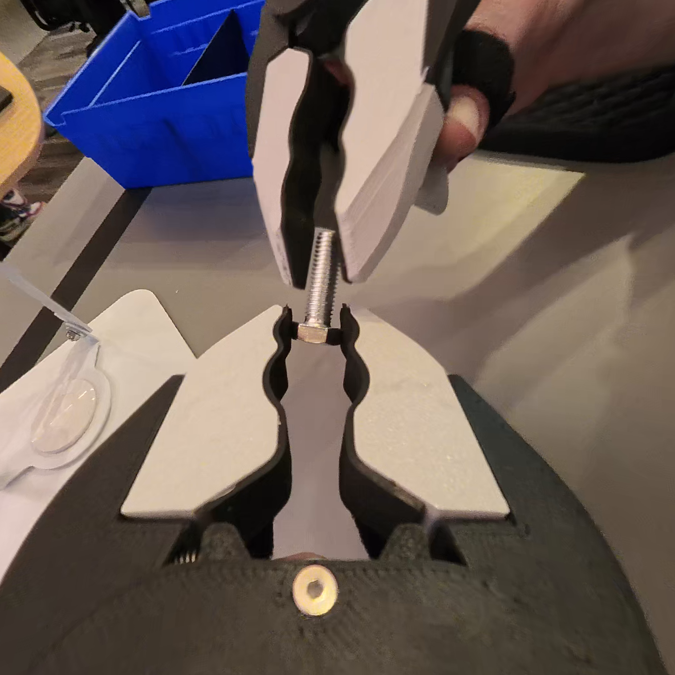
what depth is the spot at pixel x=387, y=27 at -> approx. 10.8 centimeters
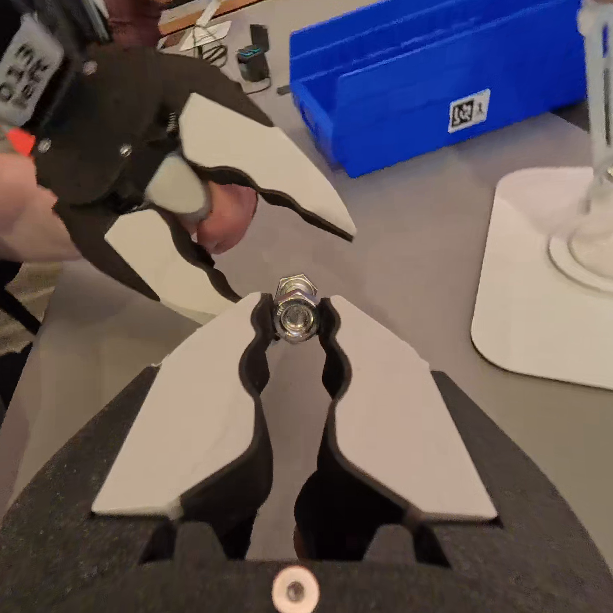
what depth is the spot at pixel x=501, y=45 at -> approx. 36.5 centimeters
